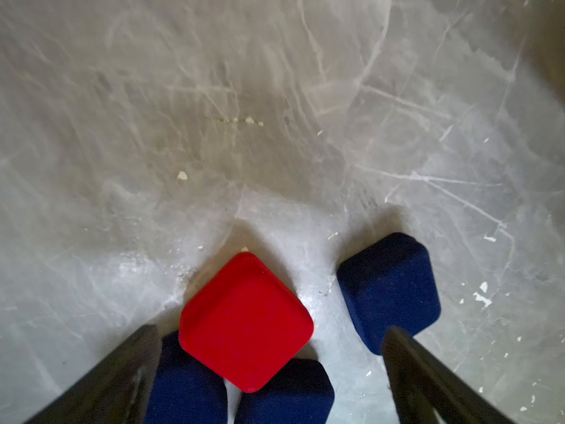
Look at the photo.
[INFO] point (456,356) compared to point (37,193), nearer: Point (37,193).
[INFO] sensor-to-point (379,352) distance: 0.152 m.
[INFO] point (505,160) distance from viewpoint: 0.172 m.
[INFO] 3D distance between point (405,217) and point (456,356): 0.140 m.
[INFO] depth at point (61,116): 0.095 m.
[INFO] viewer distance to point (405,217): 0.161 m.
